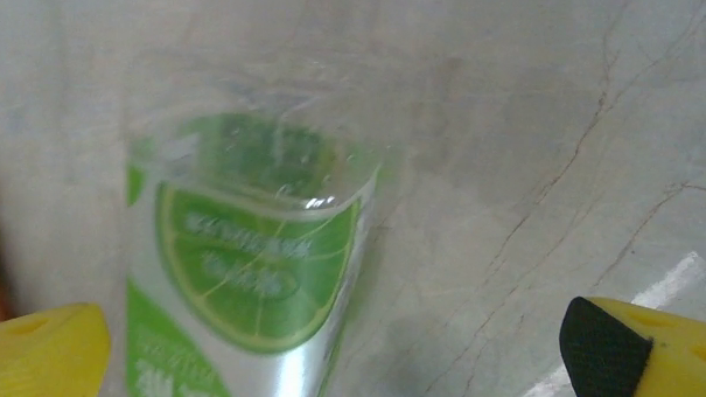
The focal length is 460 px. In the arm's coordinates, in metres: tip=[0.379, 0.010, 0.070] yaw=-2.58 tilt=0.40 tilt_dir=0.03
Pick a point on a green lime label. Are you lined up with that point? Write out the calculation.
Green lime label: pixel (258, 277)
Spot straight below the gripper: (393, 221)
Offset right in the picture ~ -0.017 m
Offset up in the picture ~ 0.007 m, after correcting for the viewing angle (in raw pixels, the point is below the landing spot)
Picture right, in the arm's axes = (cos(yaw), sin(yaw)) = (cos(-2.58), sin(-2.58)) = (-0.846, -0.533)
Picture up, in the arm's axes = (-sin(yaw), cos(yaw)) = (0.533, -0.846)
Move = offset right * picture right + offset up * picture up = -0.017 * (-0.846, -0.533) + 0.007 * (0.533, -0.846) = (0.018, 0.003) m
Goal = tip + move = (0.379, 0.010) + (0.018, 0.003) = (0.397, 0.013) m
Length of the move = sqrt(0.018**2 + 0.003**2) = 0.018 m
Lined up (within 0.02 m)? 0.018 < 0.02, so yes
